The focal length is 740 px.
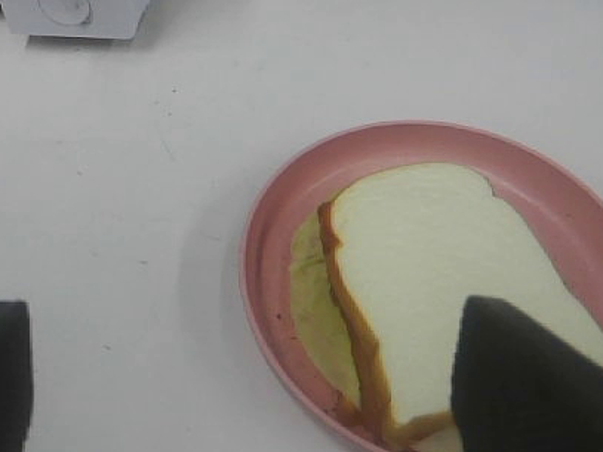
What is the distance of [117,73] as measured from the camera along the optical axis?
516 millimetres

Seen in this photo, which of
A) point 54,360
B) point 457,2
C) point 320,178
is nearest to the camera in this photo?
point 54,360

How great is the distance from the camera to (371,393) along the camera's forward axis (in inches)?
13.45

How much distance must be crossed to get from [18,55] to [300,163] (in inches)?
9.63

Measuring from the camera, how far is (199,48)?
0.535 m

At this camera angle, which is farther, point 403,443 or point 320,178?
point 320,178

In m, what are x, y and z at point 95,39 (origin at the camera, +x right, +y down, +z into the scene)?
(-0.155, -0.140, 0.538)

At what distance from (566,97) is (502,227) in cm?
18.0

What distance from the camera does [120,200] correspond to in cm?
44.7

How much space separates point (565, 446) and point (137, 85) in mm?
460

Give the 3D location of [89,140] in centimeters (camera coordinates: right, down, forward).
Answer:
(-14.0, -5.6, 47.6)

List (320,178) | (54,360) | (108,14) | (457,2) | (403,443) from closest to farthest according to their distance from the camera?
1. (403,443)
2. (54,360)
3. (320,178)
4. (108,14)
5. (457,2)

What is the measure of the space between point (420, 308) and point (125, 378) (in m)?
0.152

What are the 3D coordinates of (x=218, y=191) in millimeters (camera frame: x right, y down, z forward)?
(-51, -21, 454)

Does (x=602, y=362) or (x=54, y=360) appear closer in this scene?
(x=602, y=362)

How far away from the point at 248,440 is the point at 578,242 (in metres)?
0.215

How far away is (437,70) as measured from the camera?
53.0 cm

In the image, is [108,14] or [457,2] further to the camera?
[457,2]

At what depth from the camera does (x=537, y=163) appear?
446 millimetres

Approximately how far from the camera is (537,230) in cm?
44.2

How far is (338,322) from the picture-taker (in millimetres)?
373

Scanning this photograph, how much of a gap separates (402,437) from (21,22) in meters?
0.379

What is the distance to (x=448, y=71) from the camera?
0.530m
